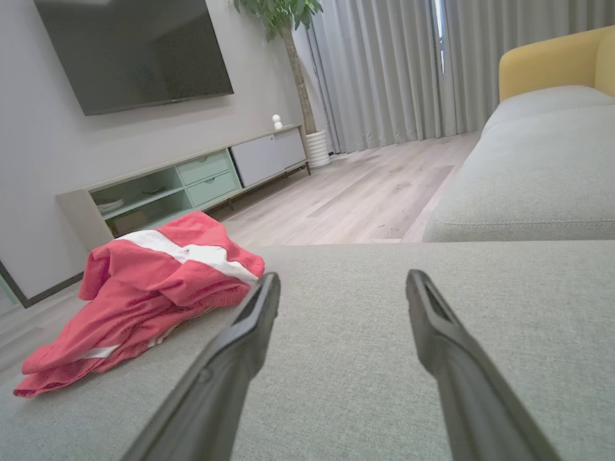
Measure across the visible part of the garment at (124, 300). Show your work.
Actual size ≈ 12.7 cm
Endpoints: (97, 248), (149, 347)
Size in pixels = √((149 - 97)² + (347 - 248)²) = 112 px
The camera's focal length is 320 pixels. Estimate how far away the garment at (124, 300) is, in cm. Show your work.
Distance = focal length × actual size / size in pixels = 320 × 12.7 / 112 = 36.3 cm
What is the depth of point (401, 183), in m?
2.105
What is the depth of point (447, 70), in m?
3.077
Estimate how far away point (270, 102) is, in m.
3.069
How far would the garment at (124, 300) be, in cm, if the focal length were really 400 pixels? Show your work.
Distance = focal length × actual size / size in pixels = 400 × 12.7 / 112 = 45.4 cm
